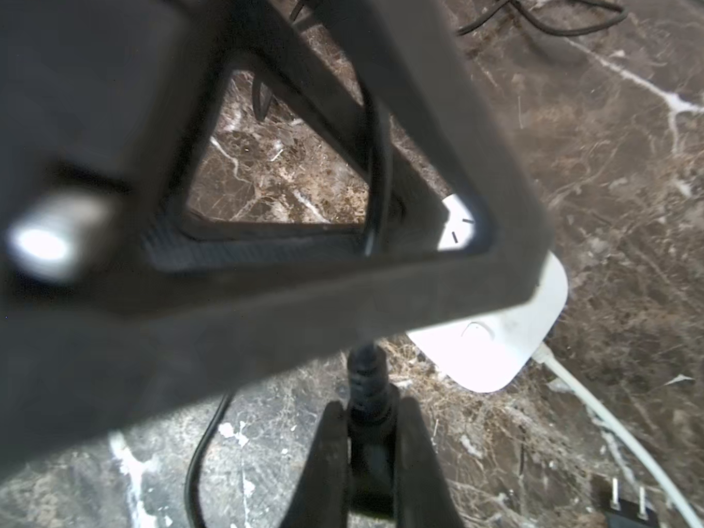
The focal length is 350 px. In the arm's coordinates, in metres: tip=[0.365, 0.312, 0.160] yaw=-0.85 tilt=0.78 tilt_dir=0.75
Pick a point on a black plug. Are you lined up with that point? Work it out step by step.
Black plug: pixel (367, 452)
Spot straight below the gripper: (373, 421)
Gap right in the picture ≈ -0.001 m
Gap up in the picture ≈ -0.003 m
Picture right, in the arm's axes = (cos(yaw), sin(yaw)) = (cos(-0.85), sin(-0.85)) = (0.660, -0.751)
Picture up, in the arm's axes = (-sin(yaw), cos(yaw)) = (0.751, 0.660)
Move = gap right * picture right + gap up * picture up = -0.001 * (0.660, -0.751) + (-0.003) * (0.751, 0.660) = (-0.003, -0.001) m
Goal = tip + move = (0.365, 0.312) + (-0.003, -0.001) = (0.362, 0.311) m
Length of the move = sqrt((-0.003)^2 + (-0.001)^2) = 0.003 m
Lined up (within 0.02 m)? 0.003 < 0.02, so yes
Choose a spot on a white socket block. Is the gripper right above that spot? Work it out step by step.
White socket block: pixel (494, 338)
Spot straight below the gripper: (373, 421)
Gap right in the picture ≈ 0.069 m
Gap up in the picture ≈ 0.023 m
Picture right, in the arm's axes = (cos(yaw), sin(yaw)) = (cos(-0.85), sin(-0.85)) = (0.660, -0.751)
Picture up, in the arm's axes = (-sin(yaw), cos(yaw)) = (0.751, 0.660)
Move = gap right * picture right + gap up * picture up = 0.069 * (0.660, -0.751) + 0.023 * (0.751, 0.660) = (0.063, -0.037) m
Goal = tip + move = (0.365, 0.312) + (0.063, -0.037) = (0.428, 0.275) m
Length of the move = sqrt(0.063^2 + (-0.037)^2) = 0.073 m
Lined up (within 0.02 m)? 0.073 >= 0.02, so no
